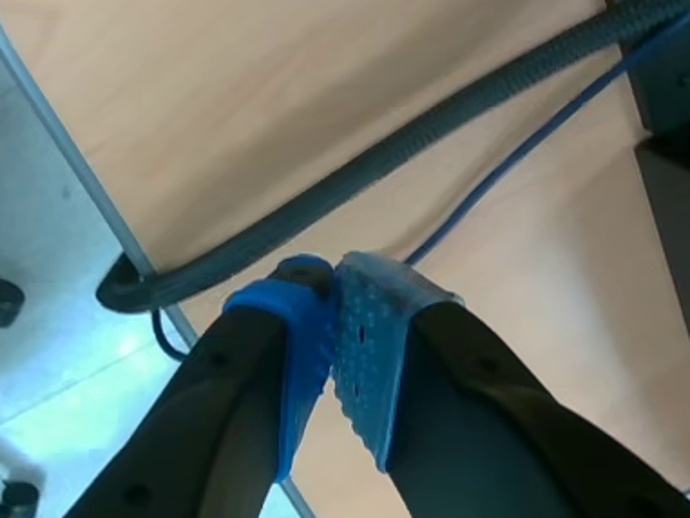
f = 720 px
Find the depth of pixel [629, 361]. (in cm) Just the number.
40.0

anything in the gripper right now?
No object is visible between the fingers; the blue tips look closed or nearly closed against each other.

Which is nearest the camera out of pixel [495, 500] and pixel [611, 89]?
pixel [495, 500]

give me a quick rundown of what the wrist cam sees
The camera looks down past two dark gripper fingers with blue textured tips at a light wood-look surface. A thick dark sleeved cable and a thinner blue cable run diagonally across it. On the left, past a grey edge, is a shiny pale floor-like area, and there are dark objects at the right edge.

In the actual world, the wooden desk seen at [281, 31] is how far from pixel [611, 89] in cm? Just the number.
15.5

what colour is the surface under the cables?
Light tan

